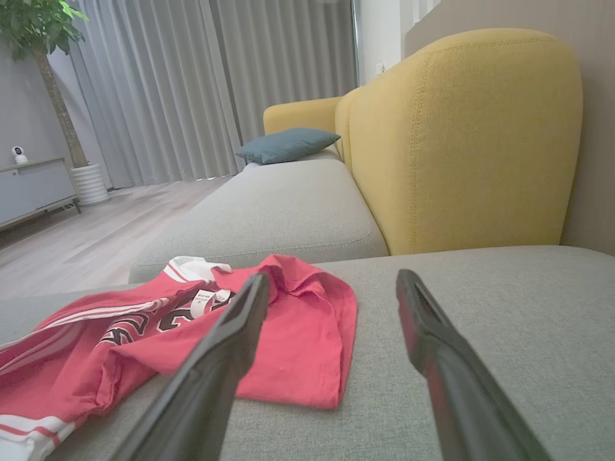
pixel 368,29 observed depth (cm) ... 259.9
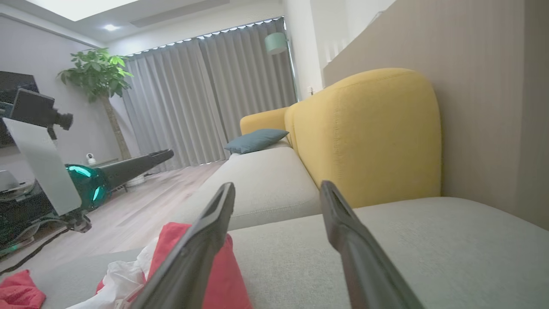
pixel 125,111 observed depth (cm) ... 364.6
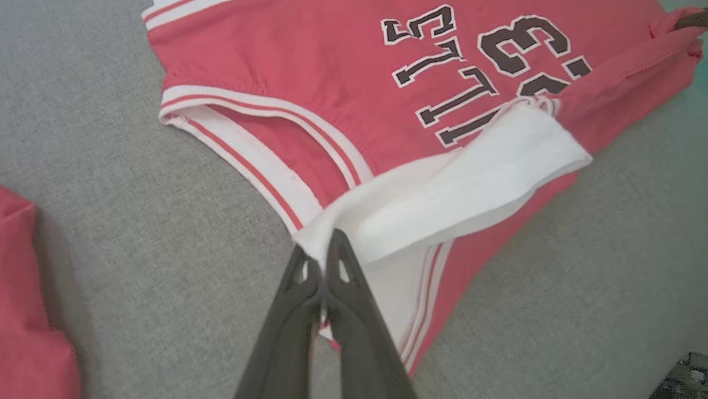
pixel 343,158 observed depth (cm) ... 19.2
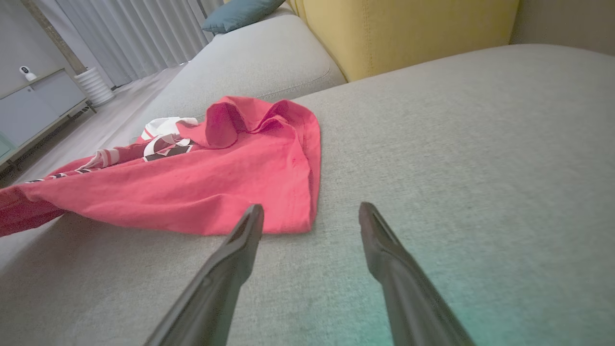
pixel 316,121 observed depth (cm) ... 24.4
